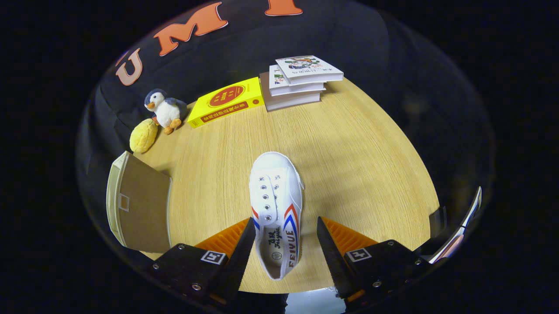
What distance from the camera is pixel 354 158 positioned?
25.9cm

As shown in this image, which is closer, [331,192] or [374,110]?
[331,192]

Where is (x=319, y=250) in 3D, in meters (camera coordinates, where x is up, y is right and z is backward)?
(-0.159, 0.055, -0.181)

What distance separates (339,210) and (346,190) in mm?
41

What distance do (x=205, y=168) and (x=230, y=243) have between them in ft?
0.937

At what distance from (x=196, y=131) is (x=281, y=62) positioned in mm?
409

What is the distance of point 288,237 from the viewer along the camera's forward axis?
167 mm

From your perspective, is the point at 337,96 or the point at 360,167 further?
the point at 337,96

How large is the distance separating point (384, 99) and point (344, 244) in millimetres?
972

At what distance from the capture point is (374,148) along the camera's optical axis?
10.26 inches

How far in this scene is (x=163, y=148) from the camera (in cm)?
40.0

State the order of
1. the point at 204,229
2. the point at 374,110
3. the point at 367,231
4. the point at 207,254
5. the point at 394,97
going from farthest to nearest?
the point at 394,97 > the point at 374,110 > the point at 204,229 > the point at 367,231 > the point at 207,254

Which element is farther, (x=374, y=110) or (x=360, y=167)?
(x=374, y=110)

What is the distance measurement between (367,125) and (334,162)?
152 mm

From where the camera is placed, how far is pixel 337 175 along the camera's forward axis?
0.246 metres

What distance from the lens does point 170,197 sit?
0.957ft

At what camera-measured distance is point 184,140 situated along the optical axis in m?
0.396

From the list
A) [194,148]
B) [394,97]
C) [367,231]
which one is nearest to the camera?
[367,231]

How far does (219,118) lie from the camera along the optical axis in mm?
417

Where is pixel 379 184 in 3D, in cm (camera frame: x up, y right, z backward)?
(-4.6, 17.3, -21.7)

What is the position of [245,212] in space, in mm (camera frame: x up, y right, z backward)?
(-105, -72, -245)

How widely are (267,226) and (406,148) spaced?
0.339 m

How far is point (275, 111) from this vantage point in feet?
1.269
